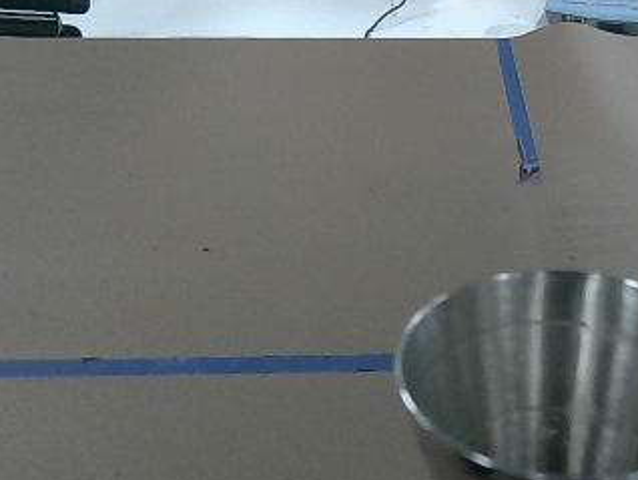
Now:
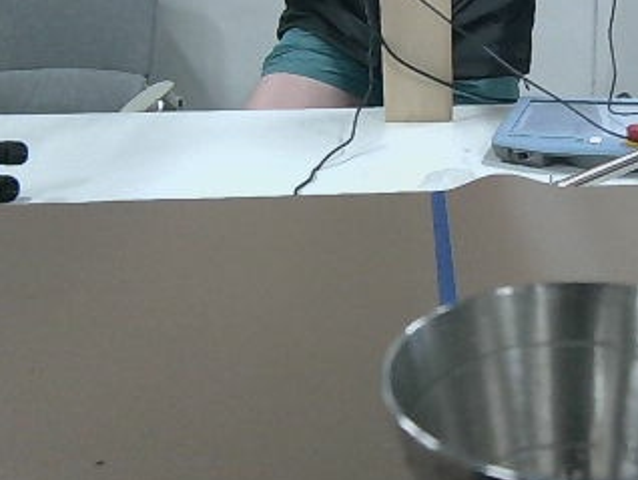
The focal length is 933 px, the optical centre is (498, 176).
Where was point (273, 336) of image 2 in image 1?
[356, 154]
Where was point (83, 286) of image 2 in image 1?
[167, 108]
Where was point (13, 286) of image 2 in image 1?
[100, 106]
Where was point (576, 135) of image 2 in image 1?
[631, 3]
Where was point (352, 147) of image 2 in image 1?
[403, 11]
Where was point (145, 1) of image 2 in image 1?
out of view
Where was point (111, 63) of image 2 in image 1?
out of view
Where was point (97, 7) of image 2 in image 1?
out of view
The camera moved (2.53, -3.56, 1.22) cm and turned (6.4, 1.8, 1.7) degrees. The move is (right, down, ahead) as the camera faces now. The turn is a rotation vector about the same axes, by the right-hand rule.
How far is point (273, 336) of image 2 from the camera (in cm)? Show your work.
In image 1: (356, 154)
Lens distortion: small
With the camera's turn undone = (356, 154) rotated by (-6.4, -1.8, -1.7) degrees = (326, 263)
Disparity in y = 263 - 336 = -73 px
Pixels from centre = 263 - 176 = 87 px
Depth = (focal length × move down - pixels from centre × move ahead) / disparity = (933 × (-3.56) - 87 × 1.22) / (-73) = (-3321.48 - 106.14) / (-73) = -3427.62 / (-73) = 47.0 cm
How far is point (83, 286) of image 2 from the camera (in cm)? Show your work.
In image 1: (167, 108)
Lens distortion: small
With the camera's turn undone = (167, 108) rotated by (-6.4, -1.8, -1.7) degrees = (134, 223)
Disparity in y = 223 - 286 = -63 px
Pixels from centre = 223 - 176 = 47 px
Depth = (focal length × move down - pixels from centre × move ahead) / disparity = (933 × (-3.56) - 47 × 1.22) / (-63) = (-3321.48 - 57.34) / (-63) = -3378.82 / (-63) = 53.6 cm
